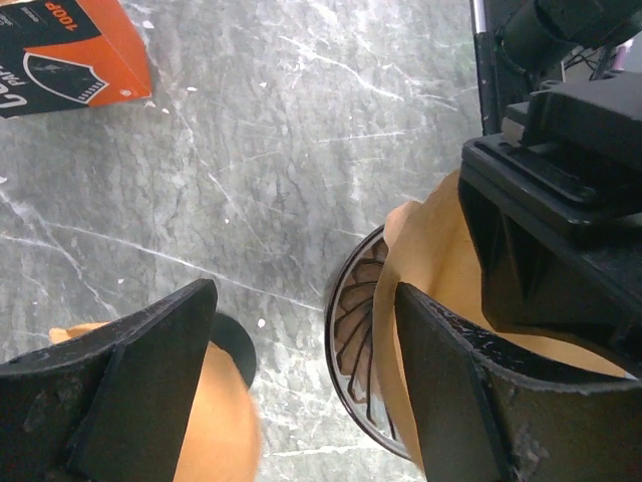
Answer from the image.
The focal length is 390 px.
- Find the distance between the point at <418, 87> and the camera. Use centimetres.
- Approximately 38.3 cm
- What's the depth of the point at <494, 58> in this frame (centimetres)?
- Approximately 38.0 cm
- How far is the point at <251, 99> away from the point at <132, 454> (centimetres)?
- Approximately 33.5 cm
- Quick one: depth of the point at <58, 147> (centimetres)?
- Approximately 35.5 cm
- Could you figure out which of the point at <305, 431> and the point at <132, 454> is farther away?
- The point at <305, 431>
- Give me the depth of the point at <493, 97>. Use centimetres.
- Approximately 38.1 cm
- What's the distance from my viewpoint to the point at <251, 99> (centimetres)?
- Approximately 37.0 cm
